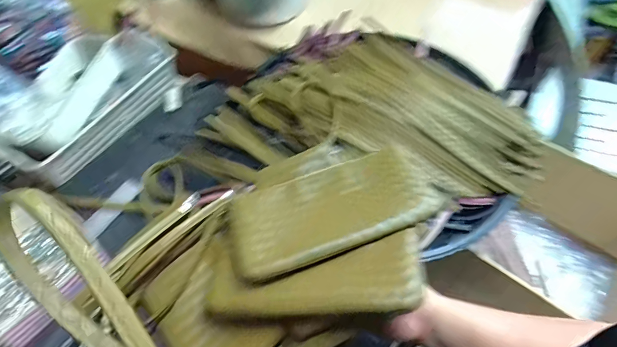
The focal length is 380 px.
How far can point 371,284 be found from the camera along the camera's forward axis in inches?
12.91

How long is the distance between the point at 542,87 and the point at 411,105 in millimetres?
780

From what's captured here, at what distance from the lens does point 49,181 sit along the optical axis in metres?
0.545

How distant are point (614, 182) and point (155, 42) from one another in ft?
2.792

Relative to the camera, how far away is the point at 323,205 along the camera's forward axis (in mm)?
407

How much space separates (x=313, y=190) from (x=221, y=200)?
0.106 m

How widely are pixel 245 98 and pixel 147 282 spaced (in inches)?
11.63

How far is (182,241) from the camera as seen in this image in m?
0.425

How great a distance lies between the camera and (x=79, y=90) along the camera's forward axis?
56.4cm

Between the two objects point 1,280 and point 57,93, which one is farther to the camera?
point 57,93

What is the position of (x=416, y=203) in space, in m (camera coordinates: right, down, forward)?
(0.106, 0.029, 0.370)

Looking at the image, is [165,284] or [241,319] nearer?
[241,319]

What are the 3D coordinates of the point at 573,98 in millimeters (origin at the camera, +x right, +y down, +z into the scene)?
(757, -215, 1079)

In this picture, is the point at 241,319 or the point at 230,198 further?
the point at 230,198

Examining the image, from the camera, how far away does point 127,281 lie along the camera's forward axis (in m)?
0.407

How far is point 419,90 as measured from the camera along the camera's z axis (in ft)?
1.917

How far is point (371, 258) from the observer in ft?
1.133

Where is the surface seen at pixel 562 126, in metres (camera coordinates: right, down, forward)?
(0.796, -0.147, 1.185)

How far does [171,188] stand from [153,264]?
14.0cm

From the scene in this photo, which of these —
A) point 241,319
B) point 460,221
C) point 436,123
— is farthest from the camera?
point 436,123

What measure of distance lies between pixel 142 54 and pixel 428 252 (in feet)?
1.756

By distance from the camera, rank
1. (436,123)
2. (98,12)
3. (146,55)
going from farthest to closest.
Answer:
(98,12), (146,55), (436,123)

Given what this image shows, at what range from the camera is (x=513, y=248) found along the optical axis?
2.721 ft
